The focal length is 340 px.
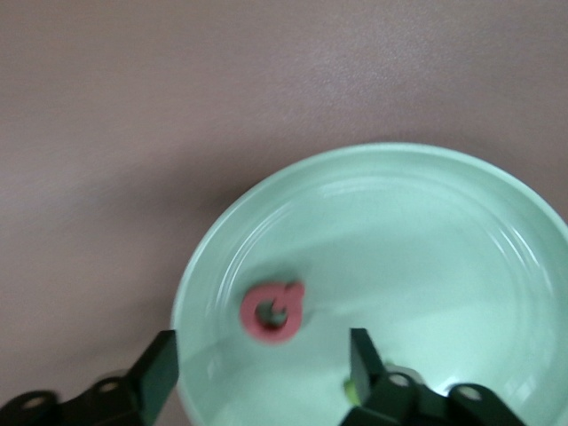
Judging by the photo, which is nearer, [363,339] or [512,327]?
[363,339]

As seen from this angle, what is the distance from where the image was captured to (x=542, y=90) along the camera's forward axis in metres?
0.155

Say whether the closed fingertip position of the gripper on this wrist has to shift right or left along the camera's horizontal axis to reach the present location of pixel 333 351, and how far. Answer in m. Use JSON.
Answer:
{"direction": "right", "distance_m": 0.036}

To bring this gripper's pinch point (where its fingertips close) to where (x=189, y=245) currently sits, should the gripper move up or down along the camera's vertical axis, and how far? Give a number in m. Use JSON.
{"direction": "up", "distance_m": 0.044}

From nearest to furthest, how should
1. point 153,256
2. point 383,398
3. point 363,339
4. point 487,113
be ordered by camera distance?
point 383,398, point 363,339, point 487,113, point 153,256

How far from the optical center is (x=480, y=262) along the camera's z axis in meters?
0.170

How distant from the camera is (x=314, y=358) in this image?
0.187 meters

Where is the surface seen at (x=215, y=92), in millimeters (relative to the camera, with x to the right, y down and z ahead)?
(-33, -57, 162)

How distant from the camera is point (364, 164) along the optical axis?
0.155m

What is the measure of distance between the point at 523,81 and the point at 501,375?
14.9 centimetres

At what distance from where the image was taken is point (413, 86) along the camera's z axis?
157 millimetres

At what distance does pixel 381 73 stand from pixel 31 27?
0.534 feet

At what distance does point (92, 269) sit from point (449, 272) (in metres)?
0.188

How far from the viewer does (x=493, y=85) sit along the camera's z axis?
0.155 meters

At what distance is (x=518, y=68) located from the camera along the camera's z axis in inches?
6.03

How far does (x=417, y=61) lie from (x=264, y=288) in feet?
0.428

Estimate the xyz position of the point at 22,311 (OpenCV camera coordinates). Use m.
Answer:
(-0.149, 0.055, 0.193)

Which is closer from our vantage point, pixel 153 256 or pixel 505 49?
pixel 505 49

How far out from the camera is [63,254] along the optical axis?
184mm

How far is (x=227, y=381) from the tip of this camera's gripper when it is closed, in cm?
4.2

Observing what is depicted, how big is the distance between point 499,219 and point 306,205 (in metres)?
0.091

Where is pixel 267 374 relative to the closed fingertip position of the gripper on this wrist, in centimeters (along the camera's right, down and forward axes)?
(0.1, 2.9, 2.6)

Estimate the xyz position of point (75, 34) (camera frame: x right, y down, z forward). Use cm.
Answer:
(-9.8, -8.4, 15.8)

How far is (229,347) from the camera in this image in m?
0.183

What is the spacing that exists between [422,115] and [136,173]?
142 mm

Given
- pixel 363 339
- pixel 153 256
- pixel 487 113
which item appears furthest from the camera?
pixel 153 256

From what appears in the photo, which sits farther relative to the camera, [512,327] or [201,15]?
[512,327]
